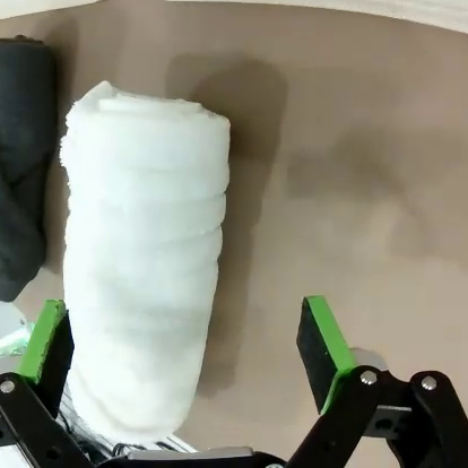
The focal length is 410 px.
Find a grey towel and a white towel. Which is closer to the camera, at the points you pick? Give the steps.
Grey towel: pixel (3, 178), depth ≈ 29.6 cm
White towel: pixel (145, 267), depth ≈ 19.4 cm
Comparison: 19.4 < 29.6
Answer: white towel
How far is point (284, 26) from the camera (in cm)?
19.8
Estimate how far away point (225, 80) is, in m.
0.22
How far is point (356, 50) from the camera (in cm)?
17.7
